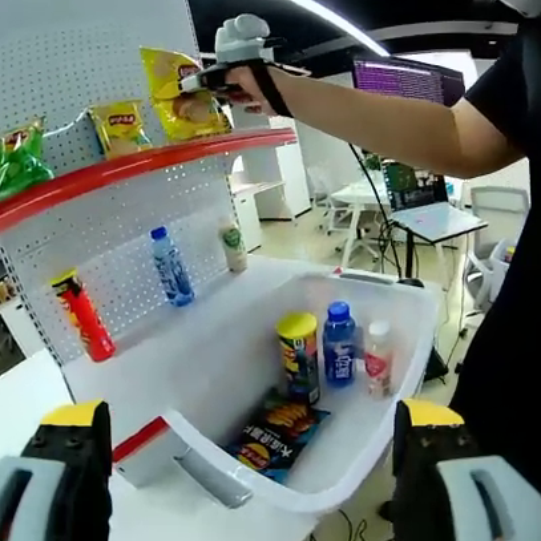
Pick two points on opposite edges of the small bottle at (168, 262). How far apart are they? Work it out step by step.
True size: about 20.3 cm
Edge pixels: (157, 229), (183, 304)
Size in the image = sqrt((183 - 157)^2 + (304 - 229)^2) = 79 px
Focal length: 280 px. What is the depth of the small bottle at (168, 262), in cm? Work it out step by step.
Distance from the camera = focal length * true size / size in the image = 280 * 20.3 / 79 = 71.9 cm
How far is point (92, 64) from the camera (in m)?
0.496
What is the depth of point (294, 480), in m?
0.381
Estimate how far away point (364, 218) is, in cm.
258.9
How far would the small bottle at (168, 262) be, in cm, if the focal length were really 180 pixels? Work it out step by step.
Distance from the camera = focal length * true size / size in the image = 180 * 20.3 / 79 = 46.3 cm
